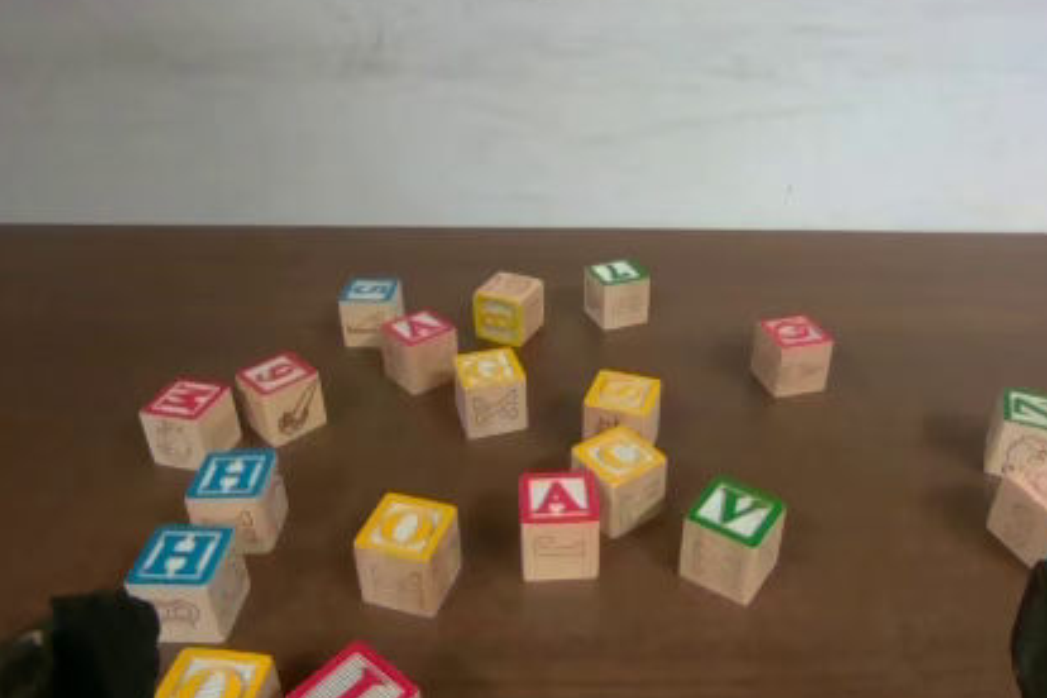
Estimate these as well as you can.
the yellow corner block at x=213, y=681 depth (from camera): 249 mm
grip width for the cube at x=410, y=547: 41 mm
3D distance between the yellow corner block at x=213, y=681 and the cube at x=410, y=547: 76 mm
